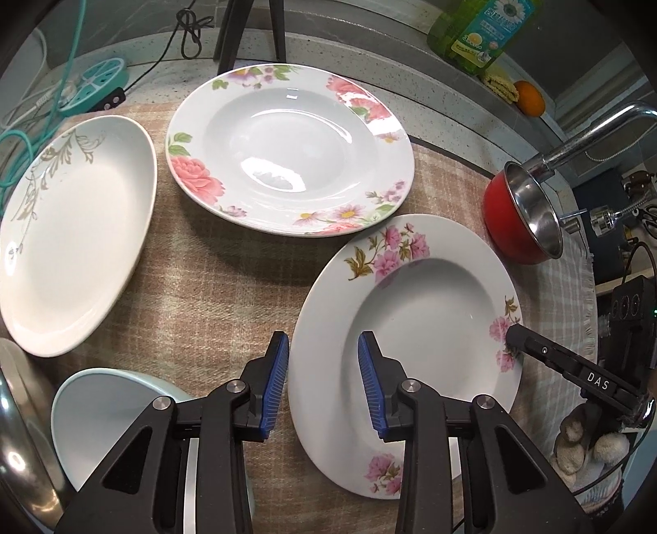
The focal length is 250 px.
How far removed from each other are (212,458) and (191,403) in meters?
0.028

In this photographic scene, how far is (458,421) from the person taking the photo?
0.061 meters

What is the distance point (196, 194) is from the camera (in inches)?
4.60

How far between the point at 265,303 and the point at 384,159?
0.135 metres

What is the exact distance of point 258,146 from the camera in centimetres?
17.2

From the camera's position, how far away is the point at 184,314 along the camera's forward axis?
5.21 inches

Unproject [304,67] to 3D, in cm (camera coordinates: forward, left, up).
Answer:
(17.5, 1.8, 18.8)

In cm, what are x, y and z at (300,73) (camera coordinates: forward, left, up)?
(17.7, 2.2, 18.1)

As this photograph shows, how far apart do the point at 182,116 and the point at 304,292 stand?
15.1 centimetres

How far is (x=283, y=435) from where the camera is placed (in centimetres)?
13.3

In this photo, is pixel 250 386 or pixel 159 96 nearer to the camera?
pixel 250 386

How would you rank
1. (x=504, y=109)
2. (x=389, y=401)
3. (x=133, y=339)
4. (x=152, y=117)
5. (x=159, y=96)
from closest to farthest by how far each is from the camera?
(x=389, y=401)
(x=133, y=339)
(x=152, y=117)
(x=159, y=96)
(x=504, y=109)

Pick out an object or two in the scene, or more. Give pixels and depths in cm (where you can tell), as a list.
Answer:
- pink-flower plate (431, 296): 16.9 cm
- green soap bottle (480, 29)
- orange (529, 96)
- rose plate (287, 143): 17.9 cm
- checked cloth (205, 279): 14.0 cm
- pale blue bowl (110, 410)

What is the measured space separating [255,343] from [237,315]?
0.063 ft

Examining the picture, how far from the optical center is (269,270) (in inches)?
6.01

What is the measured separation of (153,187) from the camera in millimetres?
115

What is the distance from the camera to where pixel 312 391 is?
0.119 m
